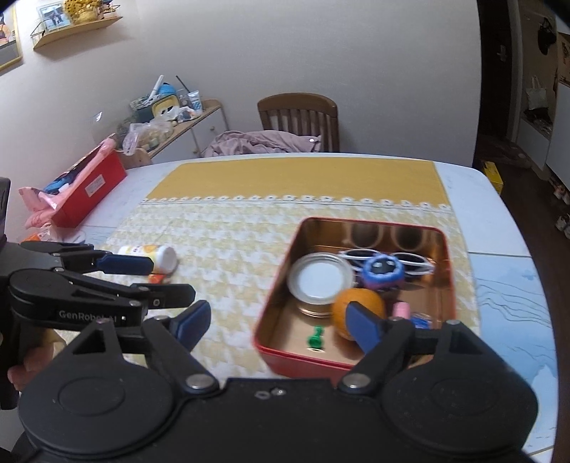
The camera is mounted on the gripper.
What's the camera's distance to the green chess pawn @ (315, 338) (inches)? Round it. 10
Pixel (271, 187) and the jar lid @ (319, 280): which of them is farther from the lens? pixel (271, 187)
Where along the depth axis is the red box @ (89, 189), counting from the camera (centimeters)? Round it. 66
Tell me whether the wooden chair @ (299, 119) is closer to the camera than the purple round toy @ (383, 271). nope
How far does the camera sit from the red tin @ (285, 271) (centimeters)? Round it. 30
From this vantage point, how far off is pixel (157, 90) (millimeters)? 1073
